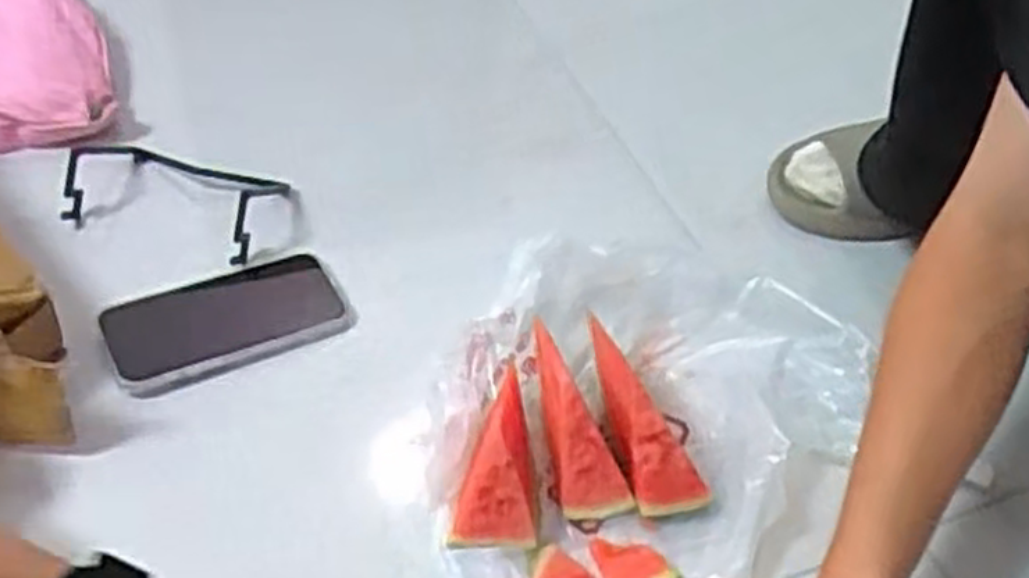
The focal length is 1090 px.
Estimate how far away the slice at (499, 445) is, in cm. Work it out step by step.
Opposite edges: (507, 365), (506, 546)
Real size: about 11.2 cm
Size in pixels = sqrt((507 - 506)^2 + (546 - 365)^2) = 181 px
Depth = focal length * real size / size in pixels = 1090 * 11.2 / 181 = 67.4 cm
